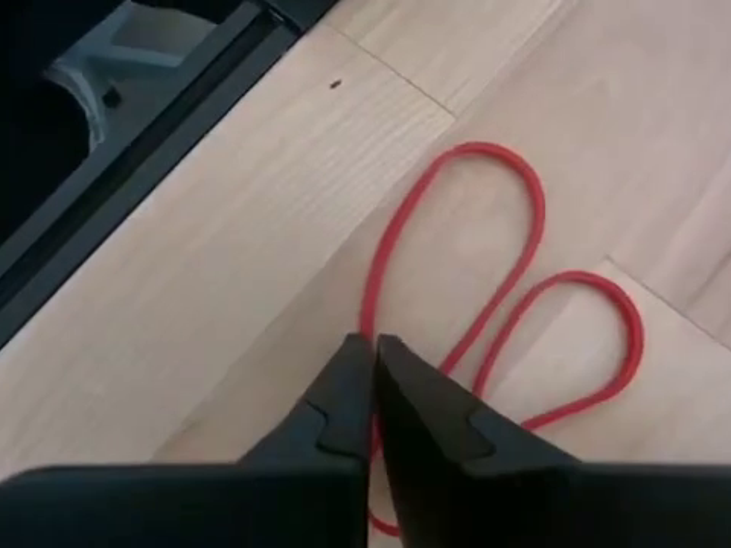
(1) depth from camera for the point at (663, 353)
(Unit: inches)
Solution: about 4.0 inches
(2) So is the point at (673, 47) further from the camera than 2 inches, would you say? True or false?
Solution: true
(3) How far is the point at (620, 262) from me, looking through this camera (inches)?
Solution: about 4.1 inches
